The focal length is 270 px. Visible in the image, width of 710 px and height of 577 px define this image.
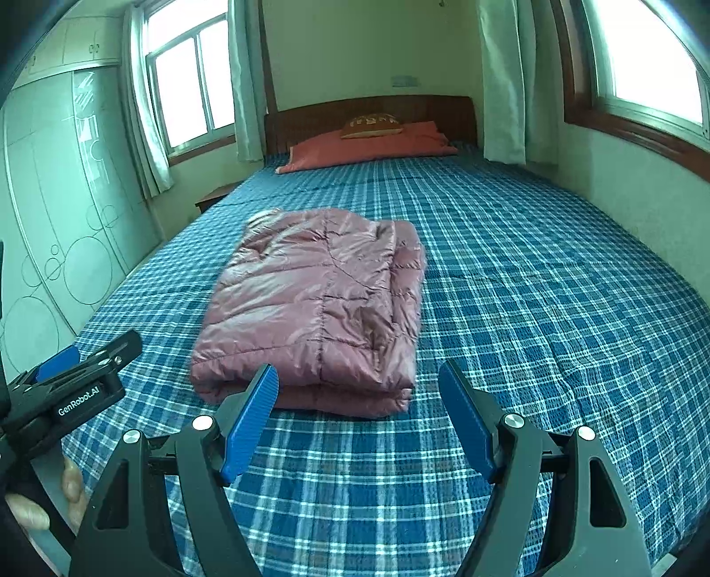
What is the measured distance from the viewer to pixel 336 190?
878 millimetres

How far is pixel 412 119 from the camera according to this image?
1492 mm

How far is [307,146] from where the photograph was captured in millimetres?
1468

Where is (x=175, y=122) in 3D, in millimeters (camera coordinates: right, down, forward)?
(-1583, -1533, 1598)

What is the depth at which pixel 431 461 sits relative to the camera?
20.8 cm

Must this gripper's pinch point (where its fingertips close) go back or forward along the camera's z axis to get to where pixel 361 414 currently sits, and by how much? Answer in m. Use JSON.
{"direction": "forward", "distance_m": 0.117}

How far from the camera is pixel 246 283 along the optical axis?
0.327m

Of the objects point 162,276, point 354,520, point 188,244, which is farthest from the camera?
point 188,244

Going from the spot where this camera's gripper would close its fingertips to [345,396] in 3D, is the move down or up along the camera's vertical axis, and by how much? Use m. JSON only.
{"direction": "down", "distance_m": 0.055}

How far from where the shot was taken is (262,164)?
5.638 feet

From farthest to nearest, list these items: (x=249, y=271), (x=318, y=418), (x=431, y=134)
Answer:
(x=431, y=134) → (x=249, y=271) → (x=318, y=418)

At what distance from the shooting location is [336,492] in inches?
7.67

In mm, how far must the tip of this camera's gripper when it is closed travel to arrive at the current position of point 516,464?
86

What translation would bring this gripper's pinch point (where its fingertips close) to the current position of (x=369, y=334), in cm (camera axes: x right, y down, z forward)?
(1.0, -0.2, 12.3)

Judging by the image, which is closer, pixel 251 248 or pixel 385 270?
pixel 385 270

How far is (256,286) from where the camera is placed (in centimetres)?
31.9

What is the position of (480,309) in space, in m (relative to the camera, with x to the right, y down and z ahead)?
(0.173, 0.016, 0.353)

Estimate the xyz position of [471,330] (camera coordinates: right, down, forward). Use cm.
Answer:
(14.8, 4.2, 32.7)

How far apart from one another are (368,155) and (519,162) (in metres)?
0.771

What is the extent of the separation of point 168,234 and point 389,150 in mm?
2099

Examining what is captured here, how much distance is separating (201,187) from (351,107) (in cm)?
132.7

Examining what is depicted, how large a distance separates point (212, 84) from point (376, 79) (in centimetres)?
131.6

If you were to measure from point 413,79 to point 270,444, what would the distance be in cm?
204.8

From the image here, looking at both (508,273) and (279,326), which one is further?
(508,273)

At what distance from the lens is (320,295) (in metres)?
0.290

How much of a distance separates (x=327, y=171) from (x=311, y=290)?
1077 mm

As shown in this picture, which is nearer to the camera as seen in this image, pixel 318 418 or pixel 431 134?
pixel 318 418
